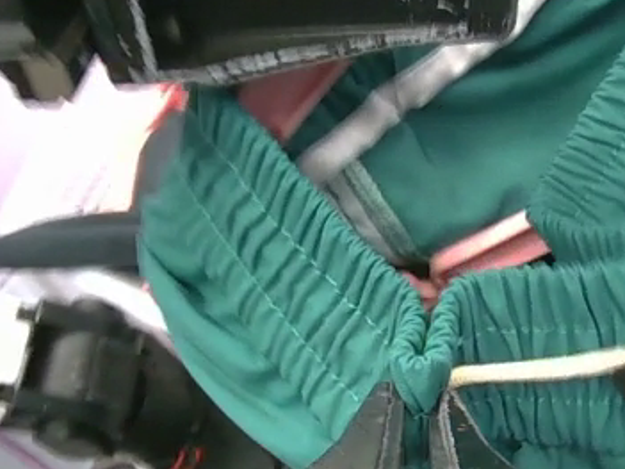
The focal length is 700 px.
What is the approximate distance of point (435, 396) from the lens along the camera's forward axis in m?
0.136

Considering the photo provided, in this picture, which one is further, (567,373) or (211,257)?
(211,257)

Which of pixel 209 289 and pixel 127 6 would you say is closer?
pixel 127 6

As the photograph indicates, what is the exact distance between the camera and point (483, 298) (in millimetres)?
159

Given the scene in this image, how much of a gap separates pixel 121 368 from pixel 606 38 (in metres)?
0.343

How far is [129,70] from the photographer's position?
15.0cm

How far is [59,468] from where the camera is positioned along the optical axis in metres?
0.592

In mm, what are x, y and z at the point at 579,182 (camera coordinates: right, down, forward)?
(71, -14, 181)

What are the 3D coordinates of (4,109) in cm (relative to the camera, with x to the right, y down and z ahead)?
(-26.7, -10.6, 67.8)

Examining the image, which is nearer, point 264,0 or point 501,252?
point 264,0

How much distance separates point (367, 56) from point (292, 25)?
4.2 centimetres

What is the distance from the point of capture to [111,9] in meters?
0.143

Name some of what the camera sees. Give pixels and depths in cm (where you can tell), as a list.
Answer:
- cream drawstring (588,362): 15.4 cm
- pink hanger (472,248)

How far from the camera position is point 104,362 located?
1.413ft

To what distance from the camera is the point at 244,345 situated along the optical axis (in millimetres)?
195

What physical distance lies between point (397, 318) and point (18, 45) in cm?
9.0

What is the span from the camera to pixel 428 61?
0.650 ft

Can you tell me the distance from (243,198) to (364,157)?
1.64 inches
